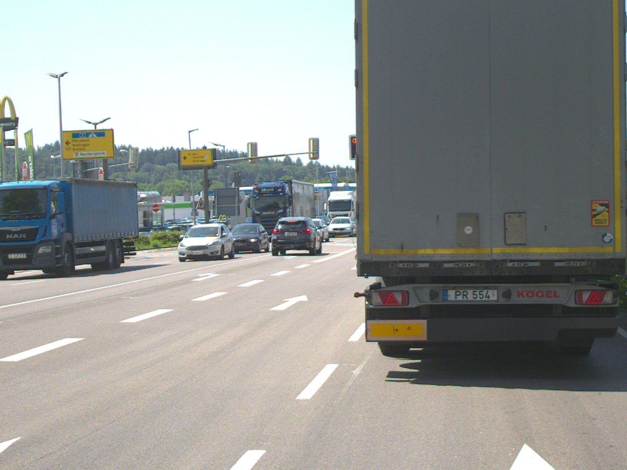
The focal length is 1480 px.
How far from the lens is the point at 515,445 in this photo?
10.2m

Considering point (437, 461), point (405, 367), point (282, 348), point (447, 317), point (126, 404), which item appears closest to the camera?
point (437, 461)

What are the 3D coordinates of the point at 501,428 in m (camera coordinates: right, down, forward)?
(1.39, 1.43, 10.97)

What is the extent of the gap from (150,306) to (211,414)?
14520 mm

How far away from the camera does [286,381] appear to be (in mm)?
14288

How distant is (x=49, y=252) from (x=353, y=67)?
33.4 m

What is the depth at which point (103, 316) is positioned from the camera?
2354 centimetres

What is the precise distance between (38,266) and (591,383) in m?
34.0

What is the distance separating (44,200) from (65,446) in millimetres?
38347

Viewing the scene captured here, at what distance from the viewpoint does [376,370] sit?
50.1ft

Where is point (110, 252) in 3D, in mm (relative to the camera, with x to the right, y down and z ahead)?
(-7159, 606, 52113)

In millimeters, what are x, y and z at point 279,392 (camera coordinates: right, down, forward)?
(-309, 1417, 13375)

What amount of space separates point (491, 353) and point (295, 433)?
22.3ft

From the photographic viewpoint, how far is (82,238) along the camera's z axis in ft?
154

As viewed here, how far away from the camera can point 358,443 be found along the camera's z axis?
10.3 m

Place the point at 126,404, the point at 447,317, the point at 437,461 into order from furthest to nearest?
the point at 447,317 > the point at 126,404 > the point at 437,461

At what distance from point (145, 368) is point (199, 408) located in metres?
3.41

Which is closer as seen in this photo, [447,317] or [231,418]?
[231,418]

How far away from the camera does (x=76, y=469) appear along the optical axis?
360 inches

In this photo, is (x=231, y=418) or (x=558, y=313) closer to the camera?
(x=231, y=418)

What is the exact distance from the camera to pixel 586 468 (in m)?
9.17

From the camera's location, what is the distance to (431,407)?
40.2ft

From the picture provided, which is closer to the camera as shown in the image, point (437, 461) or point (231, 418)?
point (437, 461)
